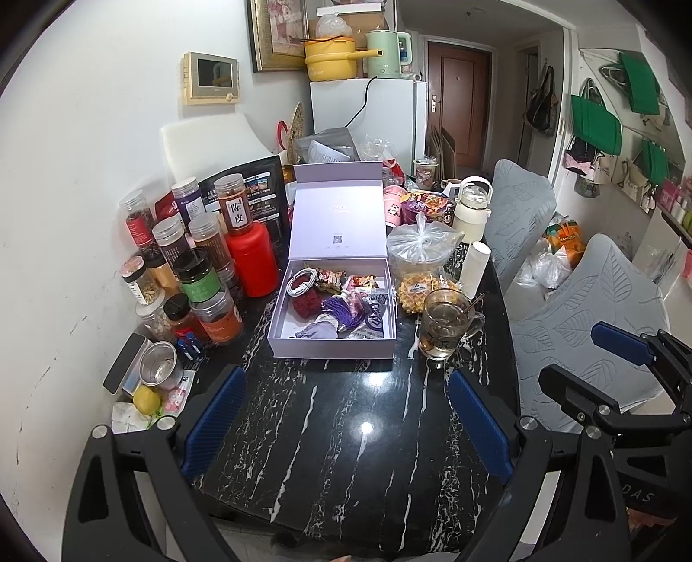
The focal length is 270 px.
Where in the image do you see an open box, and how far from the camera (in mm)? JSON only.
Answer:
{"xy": [331, 346], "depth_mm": 443}

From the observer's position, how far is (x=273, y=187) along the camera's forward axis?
1.842 feet

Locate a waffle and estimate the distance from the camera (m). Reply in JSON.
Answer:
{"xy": [418, 291], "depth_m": 0.519}

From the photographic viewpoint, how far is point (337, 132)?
678mm

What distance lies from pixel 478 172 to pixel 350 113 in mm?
3101

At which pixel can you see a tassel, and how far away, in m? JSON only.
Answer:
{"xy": [342, 310], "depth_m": 0.512}

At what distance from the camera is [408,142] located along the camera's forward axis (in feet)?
3.336

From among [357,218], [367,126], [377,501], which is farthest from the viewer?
[367,126]

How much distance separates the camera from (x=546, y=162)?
1486mm

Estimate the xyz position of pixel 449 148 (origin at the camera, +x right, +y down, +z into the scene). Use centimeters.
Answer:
(51.3, -70.3, 109.0)

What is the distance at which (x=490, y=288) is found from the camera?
0.579 metres

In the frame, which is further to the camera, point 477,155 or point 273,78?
point 477,155

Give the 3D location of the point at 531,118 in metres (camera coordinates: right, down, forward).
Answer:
(1.518, -1.413, 1.395)

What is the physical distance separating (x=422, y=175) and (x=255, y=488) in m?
1.033

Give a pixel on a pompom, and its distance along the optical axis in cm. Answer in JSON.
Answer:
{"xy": [307, 302], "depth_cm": 51.1}

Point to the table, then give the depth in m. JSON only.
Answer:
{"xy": [329, 431], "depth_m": 0.372}

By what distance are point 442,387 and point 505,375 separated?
134 mm

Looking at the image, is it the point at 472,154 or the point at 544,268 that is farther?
the point at 472,154

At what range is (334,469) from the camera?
327mm

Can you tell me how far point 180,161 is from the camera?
479 mm

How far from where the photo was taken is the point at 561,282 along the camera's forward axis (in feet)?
4.666

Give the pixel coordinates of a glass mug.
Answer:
[445, 324]

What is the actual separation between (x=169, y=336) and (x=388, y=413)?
46.1cm
